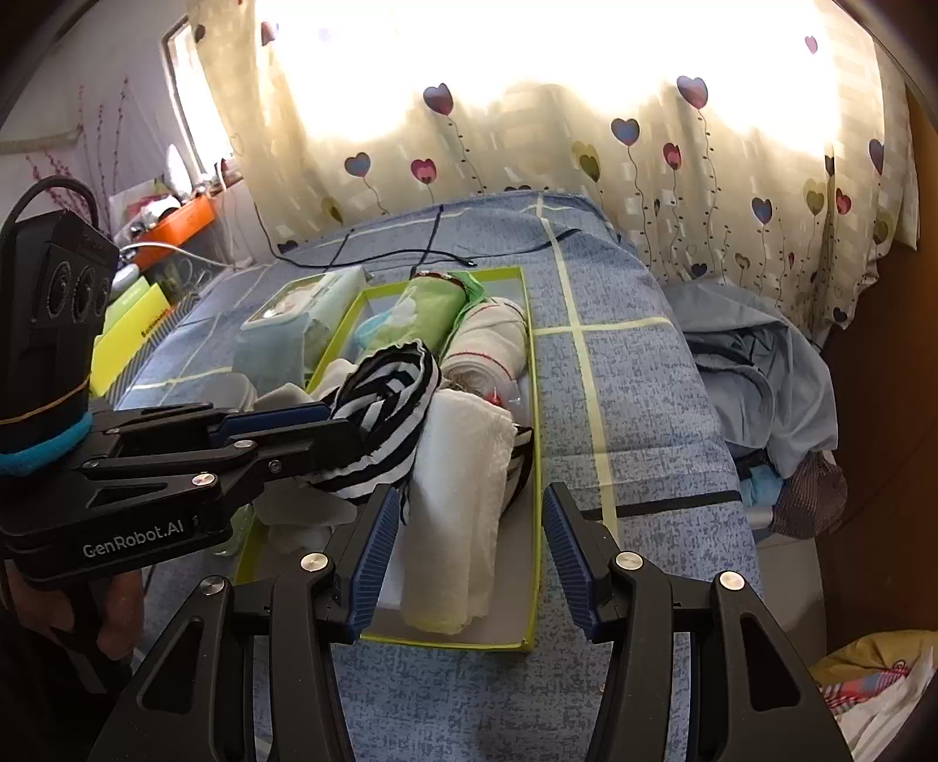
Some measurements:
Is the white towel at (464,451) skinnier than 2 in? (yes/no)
yes
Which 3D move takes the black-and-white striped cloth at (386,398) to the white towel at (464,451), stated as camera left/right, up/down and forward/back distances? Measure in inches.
1.3 right, 0.8 down and 0.3 back
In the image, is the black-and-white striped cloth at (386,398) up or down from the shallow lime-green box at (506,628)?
up
